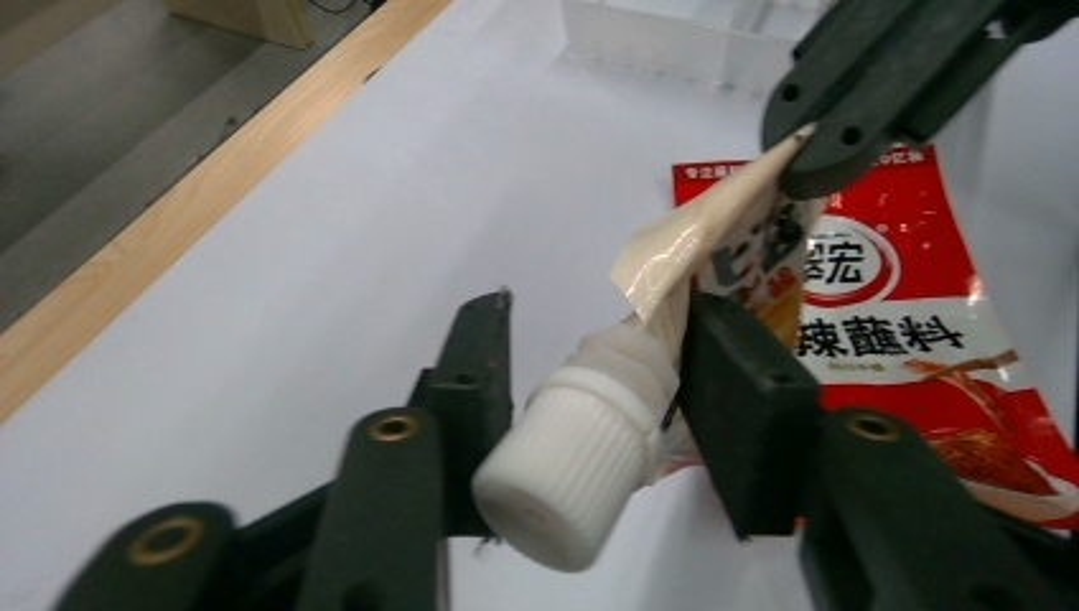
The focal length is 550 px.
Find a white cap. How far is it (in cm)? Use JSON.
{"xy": [571, 462], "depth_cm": 7.2}
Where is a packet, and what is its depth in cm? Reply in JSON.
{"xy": [897, 337], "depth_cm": 28.4}
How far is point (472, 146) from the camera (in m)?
0.40
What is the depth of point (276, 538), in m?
0.07
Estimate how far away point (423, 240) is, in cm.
35.4
